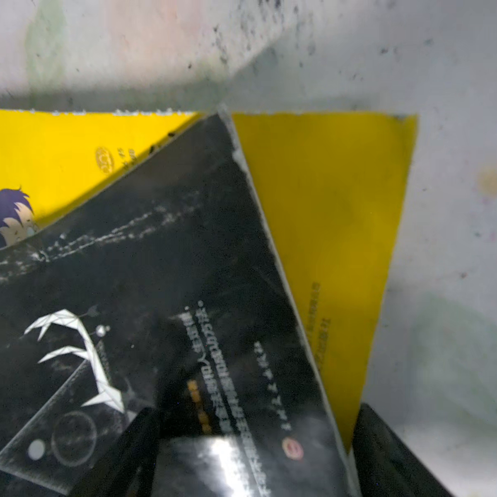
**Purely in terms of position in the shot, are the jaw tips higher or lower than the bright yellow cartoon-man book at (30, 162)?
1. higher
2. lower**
2

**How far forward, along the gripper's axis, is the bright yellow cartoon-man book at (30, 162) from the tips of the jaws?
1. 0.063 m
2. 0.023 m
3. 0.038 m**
1

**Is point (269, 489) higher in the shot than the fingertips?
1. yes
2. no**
2

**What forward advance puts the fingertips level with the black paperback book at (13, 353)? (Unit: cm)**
1.6 cm

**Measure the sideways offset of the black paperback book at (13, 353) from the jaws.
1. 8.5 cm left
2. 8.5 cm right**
1

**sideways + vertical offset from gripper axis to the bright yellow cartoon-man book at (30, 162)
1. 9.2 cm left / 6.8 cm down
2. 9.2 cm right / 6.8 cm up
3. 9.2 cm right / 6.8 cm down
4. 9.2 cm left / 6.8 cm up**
4

